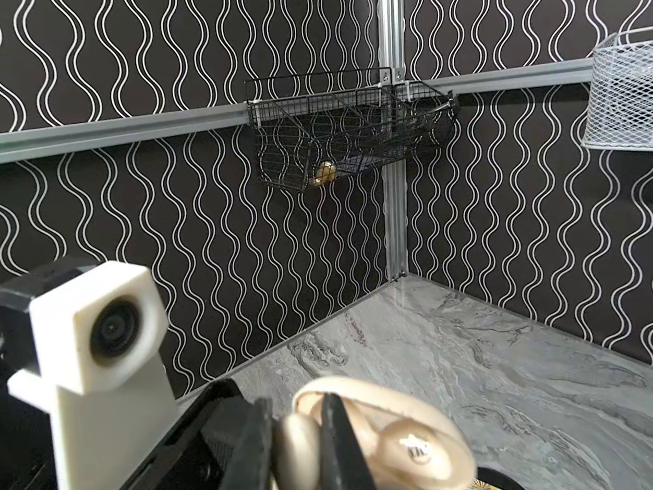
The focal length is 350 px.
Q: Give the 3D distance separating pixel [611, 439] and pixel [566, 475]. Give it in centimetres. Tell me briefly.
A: ~8.3 cm
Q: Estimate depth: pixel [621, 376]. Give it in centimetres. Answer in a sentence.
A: I'd estimate 54.4 cm.
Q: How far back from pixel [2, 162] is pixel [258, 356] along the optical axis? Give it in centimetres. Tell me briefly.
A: By about 32.0 cm.
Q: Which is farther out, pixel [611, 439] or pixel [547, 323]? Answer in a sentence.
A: Pixel [547, 323], it's more distant.
